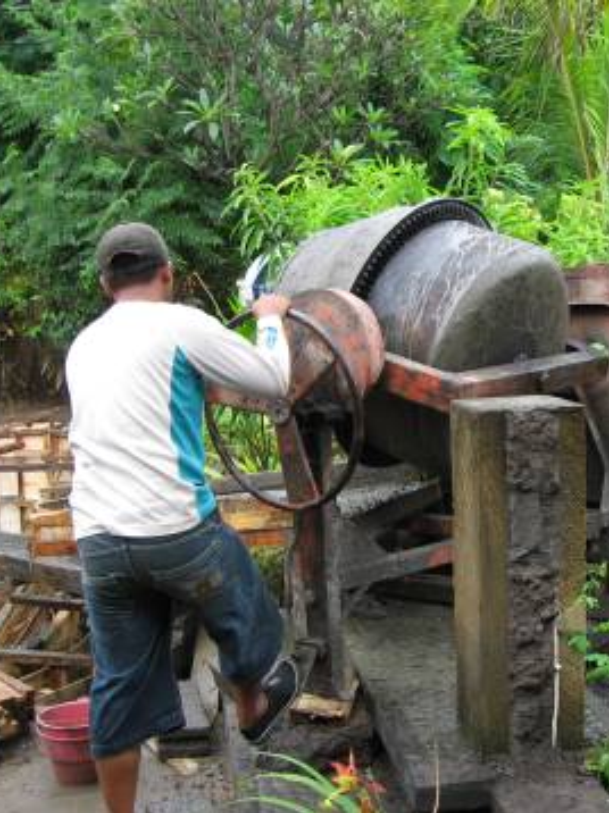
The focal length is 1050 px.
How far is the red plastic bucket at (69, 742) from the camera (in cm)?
435.9
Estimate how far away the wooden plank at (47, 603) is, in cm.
524.6
